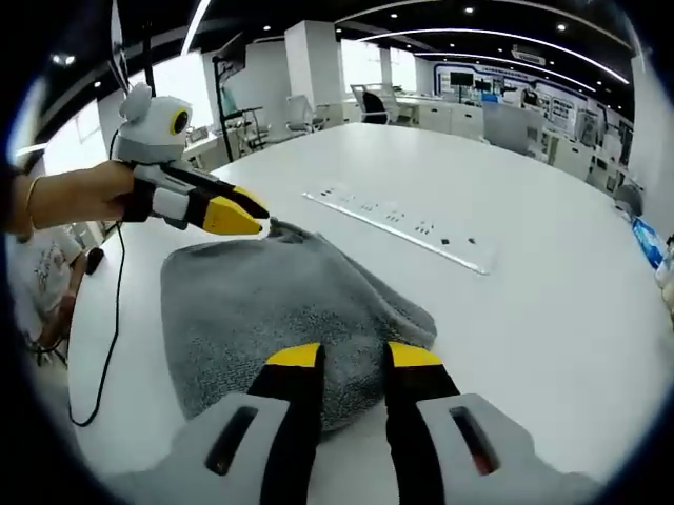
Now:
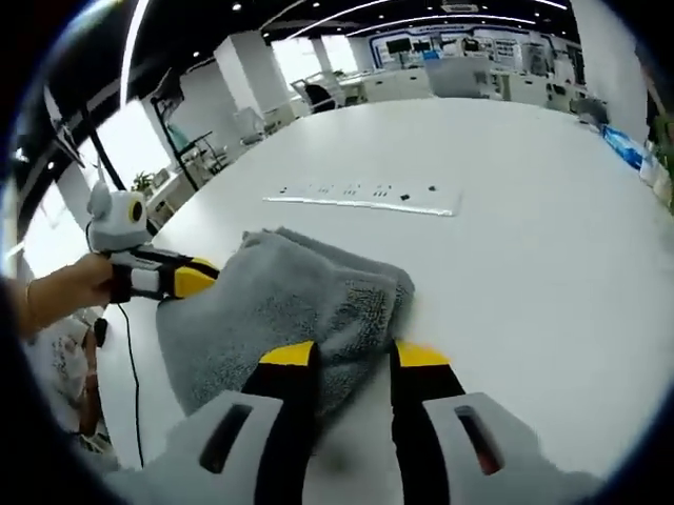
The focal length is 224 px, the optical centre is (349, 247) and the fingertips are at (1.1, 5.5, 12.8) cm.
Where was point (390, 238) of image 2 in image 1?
[422, 279]
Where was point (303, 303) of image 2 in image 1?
[341, 324]
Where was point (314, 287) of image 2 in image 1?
[350, 309]
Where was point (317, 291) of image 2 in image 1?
[353, 315]
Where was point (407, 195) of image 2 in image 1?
[447, 239]
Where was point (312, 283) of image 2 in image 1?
[348, 304]
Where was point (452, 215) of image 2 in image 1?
[484, 274]
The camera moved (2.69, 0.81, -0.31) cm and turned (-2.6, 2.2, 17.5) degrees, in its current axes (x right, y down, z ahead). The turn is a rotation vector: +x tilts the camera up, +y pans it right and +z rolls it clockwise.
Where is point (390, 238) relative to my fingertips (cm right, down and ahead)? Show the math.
In image 1: (422, 279)
Lens distortion: too large to triangulate
Depth ~ 20.4 cm
Right of the camera = (x - centre x) * depth / focal length = (390 - 349) * 20.4 / 224 = 3.7 cm
Down from the camera = (y - centre y) * depth / focal length = (238 - 247) * 20.4 / 224 = -0.8 cm
From the fingertips = (right, down, depth) - fingertips = (3.7, -0.8, 20.4) - (1.1, 5.5, 12.8) = (2.6, -6.3, 7.6) cm
Between the fingers? no
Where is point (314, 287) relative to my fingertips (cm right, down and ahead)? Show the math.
In image 1: (350, 309)
Lens distortion: small
With the camera's turn undone = (350, 309) rotated by (2.6, -2.2, -17.5) degrees = (358, 296)
Disparity in x = 358 - 314 = 44 px
Pixels from centre = 358 - 349 = 9 px
Depth = (focal length * move right - pixels from centre * move ahead) / disparity = (224 * 2.69 - 9 * (-0.31)) / 44 = (602.56 - (-2.79)) / 44 = 605.35 / 44 = 13.8 cm
Right of the camera = (x - centre x) * depth / focal length = (314 - 349) * 13.8 / 224 = -2.2 cm
Down from the camera = (y - centre y) * depth / focal length = (287 - 247) * 13.8 / 224 = 2.5 cm
From the fingertips = (right, down, depth) - fingertips = (-2.2, 2.5, 13.8) - (1.1, 5.5, 12.8) = (-3.3, -3.0, 1.0) cm
Between the fingers? no
